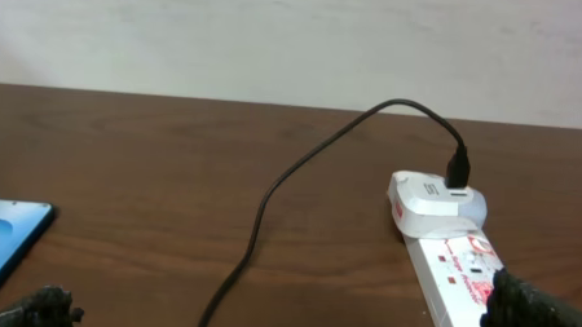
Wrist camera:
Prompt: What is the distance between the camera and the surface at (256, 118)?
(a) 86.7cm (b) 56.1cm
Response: b

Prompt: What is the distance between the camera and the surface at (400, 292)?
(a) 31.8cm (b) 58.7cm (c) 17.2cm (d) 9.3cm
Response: a

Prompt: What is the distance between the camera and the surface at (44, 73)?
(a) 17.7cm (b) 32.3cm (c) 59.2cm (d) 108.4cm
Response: c

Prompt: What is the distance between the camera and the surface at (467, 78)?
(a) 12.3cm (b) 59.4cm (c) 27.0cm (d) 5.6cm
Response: b

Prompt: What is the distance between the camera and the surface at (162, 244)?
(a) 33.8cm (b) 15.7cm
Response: a

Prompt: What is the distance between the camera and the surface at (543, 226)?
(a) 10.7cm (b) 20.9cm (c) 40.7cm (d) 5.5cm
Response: c

